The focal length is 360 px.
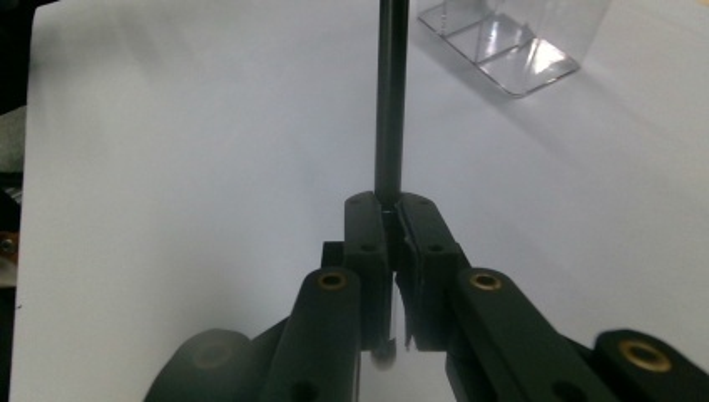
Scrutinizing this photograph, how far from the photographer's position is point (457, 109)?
0.24m

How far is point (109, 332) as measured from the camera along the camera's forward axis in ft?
0.62

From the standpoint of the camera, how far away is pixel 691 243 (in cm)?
17.3

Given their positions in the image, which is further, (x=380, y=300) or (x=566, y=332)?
(x=566, y=332)

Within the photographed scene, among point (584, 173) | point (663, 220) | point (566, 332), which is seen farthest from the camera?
point (584, 173)

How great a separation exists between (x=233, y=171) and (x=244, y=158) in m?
0.01

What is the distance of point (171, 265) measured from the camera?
0.682ft

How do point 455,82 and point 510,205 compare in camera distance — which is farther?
point 455,82

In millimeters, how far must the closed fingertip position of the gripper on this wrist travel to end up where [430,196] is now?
103

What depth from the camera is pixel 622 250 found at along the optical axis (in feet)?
0.58

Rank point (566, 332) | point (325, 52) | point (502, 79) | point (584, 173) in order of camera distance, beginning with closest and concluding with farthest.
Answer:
point (566, 332) < point (584, 173) < point (502, 79) < point (325, 52)

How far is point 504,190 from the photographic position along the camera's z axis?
0.20m

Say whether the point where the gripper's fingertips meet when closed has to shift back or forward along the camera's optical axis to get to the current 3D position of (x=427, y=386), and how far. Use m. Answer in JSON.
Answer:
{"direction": "forward", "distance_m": 0.044}

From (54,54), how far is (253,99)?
251 mm

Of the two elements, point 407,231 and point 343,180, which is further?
point 343,180

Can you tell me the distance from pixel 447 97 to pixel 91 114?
0.29m

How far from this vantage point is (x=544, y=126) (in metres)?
0.22

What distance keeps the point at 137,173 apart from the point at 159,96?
0.08m

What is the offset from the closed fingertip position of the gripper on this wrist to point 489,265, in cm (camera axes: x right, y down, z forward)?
(5.9, 2.6, 6.9)

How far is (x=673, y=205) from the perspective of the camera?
185 millimetres

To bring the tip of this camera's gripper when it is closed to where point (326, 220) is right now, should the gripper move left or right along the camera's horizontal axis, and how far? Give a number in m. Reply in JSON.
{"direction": "left", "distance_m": 0.024}

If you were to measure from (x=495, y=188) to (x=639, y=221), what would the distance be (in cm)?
7.0

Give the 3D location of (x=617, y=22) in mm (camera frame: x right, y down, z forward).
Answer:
(194, -131, 265)

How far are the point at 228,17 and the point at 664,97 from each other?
0.36m

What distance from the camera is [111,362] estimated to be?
0.594 ft

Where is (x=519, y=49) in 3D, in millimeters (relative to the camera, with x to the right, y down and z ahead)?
(98, -89, 215)

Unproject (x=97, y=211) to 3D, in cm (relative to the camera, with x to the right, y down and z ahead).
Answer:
(-16.9, 0.8, 23.8)
